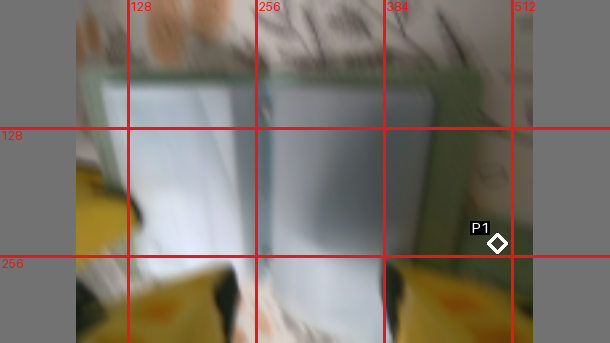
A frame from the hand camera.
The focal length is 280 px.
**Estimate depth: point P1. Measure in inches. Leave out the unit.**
3.2

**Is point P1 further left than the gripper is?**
no

